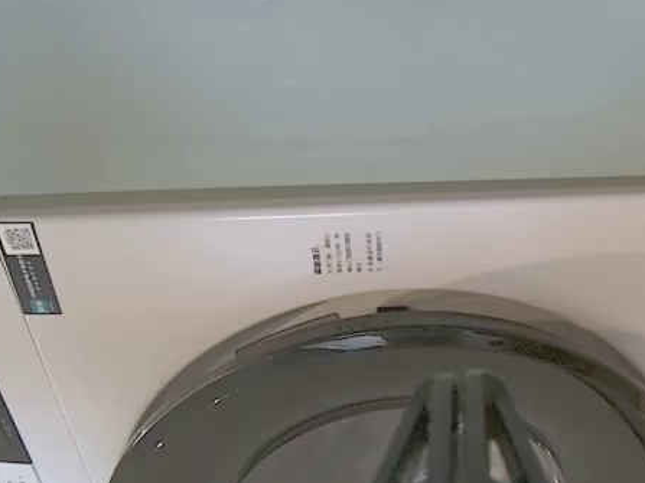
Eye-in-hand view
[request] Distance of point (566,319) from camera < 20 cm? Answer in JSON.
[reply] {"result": false}
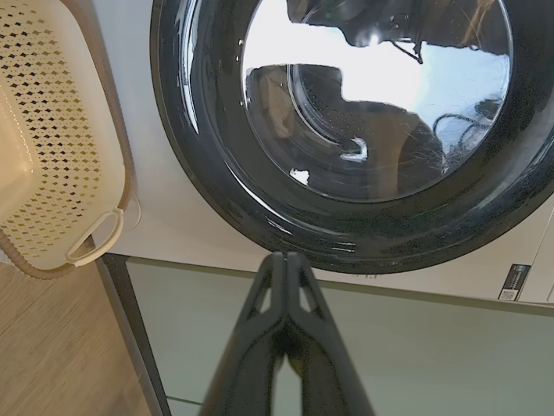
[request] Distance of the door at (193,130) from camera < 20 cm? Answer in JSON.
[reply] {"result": false}
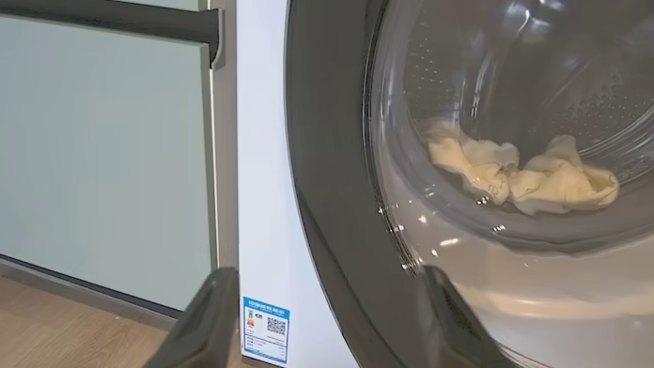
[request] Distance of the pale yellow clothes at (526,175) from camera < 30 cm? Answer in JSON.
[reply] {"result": false}
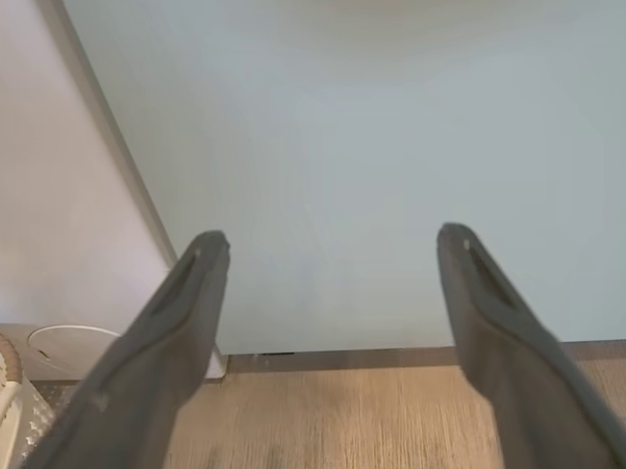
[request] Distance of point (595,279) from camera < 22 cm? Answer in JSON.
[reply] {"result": false}
